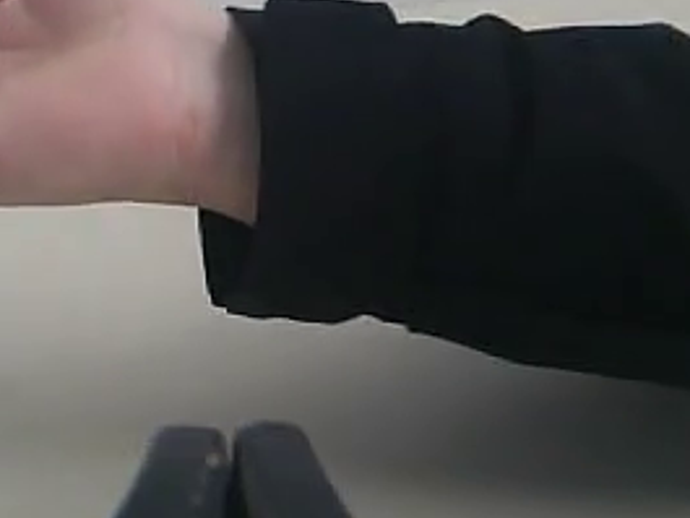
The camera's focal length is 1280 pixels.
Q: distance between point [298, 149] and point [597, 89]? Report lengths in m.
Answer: That's roughly 0.074 meters.
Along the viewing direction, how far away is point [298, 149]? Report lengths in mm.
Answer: It's 304 millimeters away.
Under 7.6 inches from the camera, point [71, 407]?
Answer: no
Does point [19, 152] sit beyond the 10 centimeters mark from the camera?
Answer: yes
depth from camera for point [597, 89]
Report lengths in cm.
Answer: 31.6 centimeters from the camera.
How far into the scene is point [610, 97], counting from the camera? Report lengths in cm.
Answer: Point [610, 97] sits about 31.5 centimeters away.
